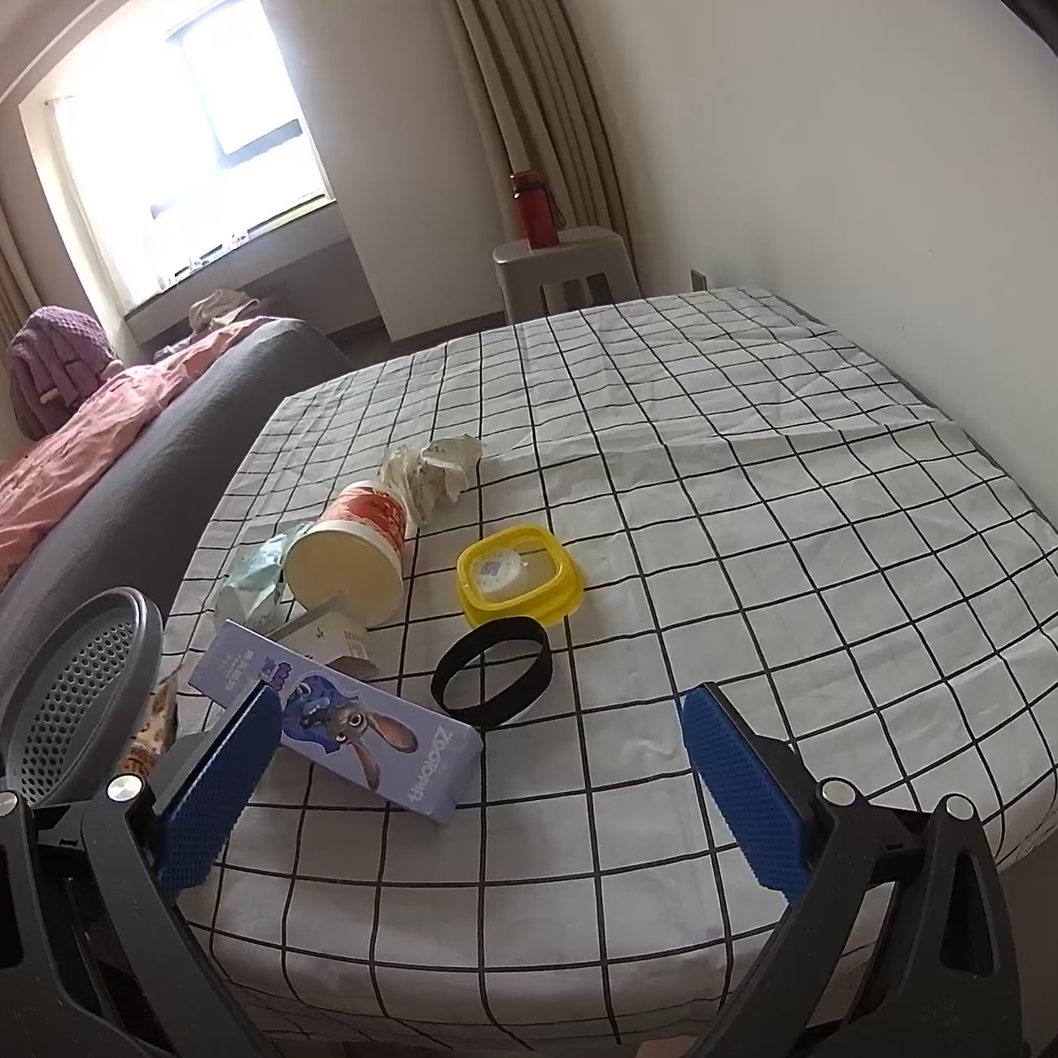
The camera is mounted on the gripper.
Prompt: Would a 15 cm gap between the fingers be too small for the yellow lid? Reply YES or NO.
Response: NO

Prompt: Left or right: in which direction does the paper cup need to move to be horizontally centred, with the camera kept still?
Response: right

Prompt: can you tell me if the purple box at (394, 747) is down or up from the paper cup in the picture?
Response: down

